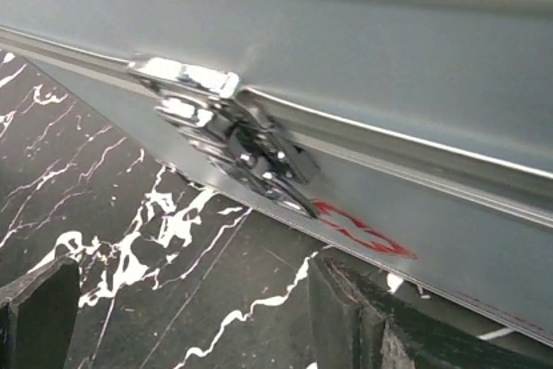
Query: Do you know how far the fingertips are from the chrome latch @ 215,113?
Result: 63 millimetres in a straight line.
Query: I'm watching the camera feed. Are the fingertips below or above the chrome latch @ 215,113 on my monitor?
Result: The fingertips appear below the chrome latch @ 215,113 in the image.
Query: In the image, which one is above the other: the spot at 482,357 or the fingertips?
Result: In the image, the fingertips are above the spot at 482,357.
